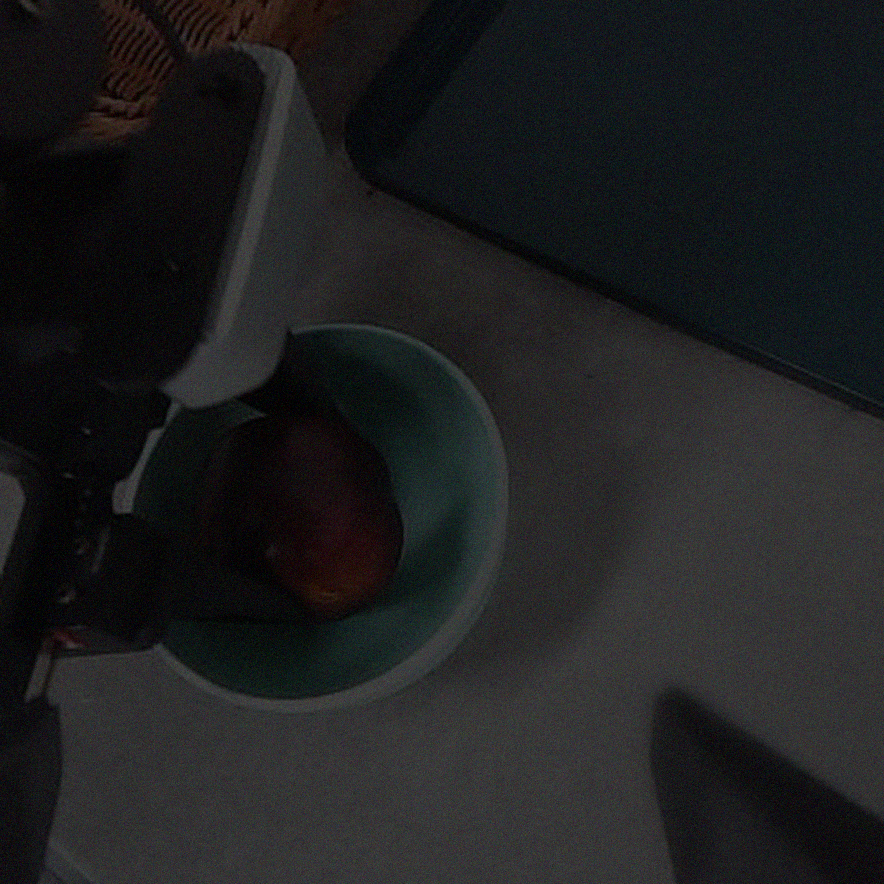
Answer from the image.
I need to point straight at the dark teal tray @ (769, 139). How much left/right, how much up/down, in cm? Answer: 14.1 to the right / 3.0 up
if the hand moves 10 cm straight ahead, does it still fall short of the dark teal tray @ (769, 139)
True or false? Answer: true
